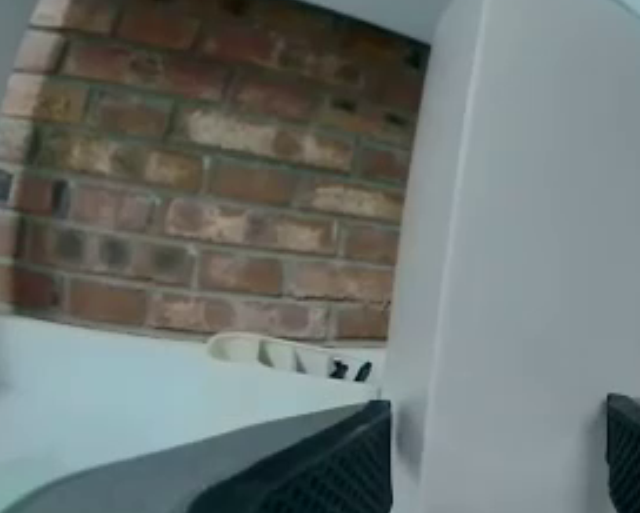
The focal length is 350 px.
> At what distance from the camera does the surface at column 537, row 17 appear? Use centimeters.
The camera is 6.9 centimeters from the surface at column 537, row 17.
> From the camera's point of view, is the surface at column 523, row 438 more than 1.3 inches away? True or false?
true
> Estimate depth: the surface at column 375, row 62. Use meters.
About 0.490 meters.
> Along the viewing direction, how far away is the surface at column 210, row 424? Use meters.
The surface at column 210, row 424 sits about 0.343 meters away.
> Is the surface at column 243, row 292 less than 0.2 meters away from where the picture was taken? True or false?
false
